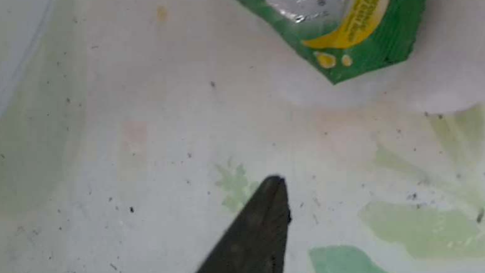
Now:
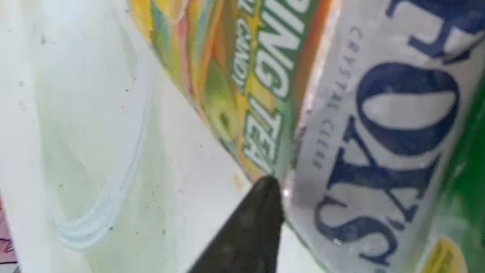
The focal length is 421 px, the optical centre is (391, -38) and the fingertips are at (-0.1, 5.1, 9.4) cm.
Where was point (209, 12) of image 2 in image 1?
out of view
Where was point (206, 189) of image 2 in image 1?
[125, 34]
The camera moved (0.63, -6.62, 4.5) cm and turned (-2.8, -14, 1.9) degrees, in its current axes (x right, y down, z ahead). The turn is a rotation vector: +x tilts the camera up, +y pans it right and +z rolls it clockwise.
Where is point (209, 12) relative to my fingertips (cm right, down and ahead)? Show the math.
In image 1: out of view, so can't triangulate
Depth by eye ≈ 9.1 cm
Right of the camera = (x - centre x) × depth / focal length = (209 - 391) × 9.1 / 421 = -3.9 cm
Down from the camera = (y - centre y) × depth / focal length = (12 - (-38)) × 9.1 / 421 = 1.1 cm
From the fingertips = (right, down, depth) - fingertips = (-3.9, 1.1, 9.1) - (-0.1, 5.1, 9.4) = (-3.8, -4.0, -0.3) cm
Between the fingers? no
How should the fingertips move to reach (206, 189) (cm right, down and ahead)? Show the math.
In image 1: (125, 34)
Lens distortion: small
Corrected for the turn = (125, 34) rotated by (2.8, 14, -1.9) degrees = (255, 12)
Disparity in y = 12 - 189 = -177 px
Pixels from centre = 12 - (-38) = 50 px
Depth = (focal length × move down - pixels from centre × move ahead) / disparity = (421 × (-6.62) - 50 × 4.5) / (-177) = (-2787.02 - 225) / (-177) = -3012.02 / (-177) = 17.0 cm
Right of the camera ≈ -7.5 cm
Down from the camera ≈ 8.5 cm
From the fingertips = (right, down, depth) - fingertips = (-7.5, 8.5, 17.0) - (-0.1, 5.1, 9.4) = (-7.4, 3.4, 7.6) cm
Between the fingers? no
